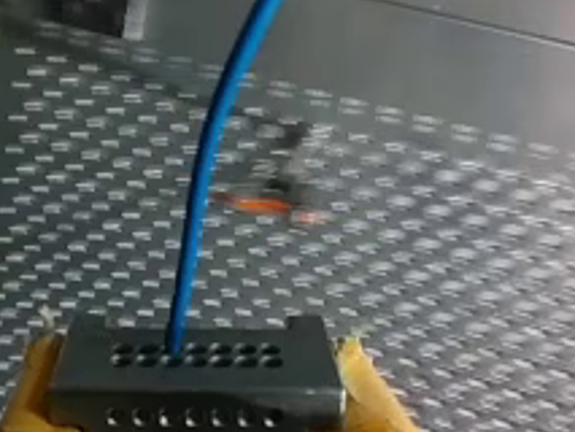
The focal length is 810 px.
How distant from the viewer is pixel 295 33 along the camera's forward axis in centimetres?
45.0

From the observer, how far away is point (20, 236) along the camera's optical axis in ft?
1.643

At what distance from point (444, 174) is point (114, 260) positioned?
202 millimetres

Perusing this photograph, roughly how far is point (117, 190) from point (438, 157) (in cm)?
18.6

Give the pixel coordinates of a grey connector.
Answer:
(198, 382)

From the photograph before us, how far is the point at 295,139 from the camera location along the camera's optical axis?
1.524 ft

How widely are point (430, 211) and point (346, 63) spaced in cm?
9.4

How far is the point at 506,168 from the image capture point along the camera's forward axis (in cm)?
45.6

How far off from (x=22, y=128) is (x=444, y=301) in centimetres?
26.9

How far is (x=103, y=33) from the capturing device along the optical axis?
0.457 m

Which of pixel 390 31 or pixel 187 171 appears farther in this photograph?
pixel 187 171

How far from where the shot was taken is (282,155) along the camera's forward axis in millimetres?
468

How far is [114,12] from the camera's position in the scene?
454mm

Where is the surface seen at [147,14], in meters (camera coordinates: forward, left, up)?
(0.457, 0.079, 0.113)

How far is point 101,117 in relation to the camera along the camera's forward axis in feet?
1.558

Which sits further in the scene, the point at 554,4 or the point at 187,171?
the point at 187,171

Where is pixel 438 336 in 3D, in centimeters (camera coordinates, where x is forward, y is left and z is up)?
(48.4, -8.7, -7.0)

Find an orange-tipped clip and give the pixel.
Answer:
(263, 195)
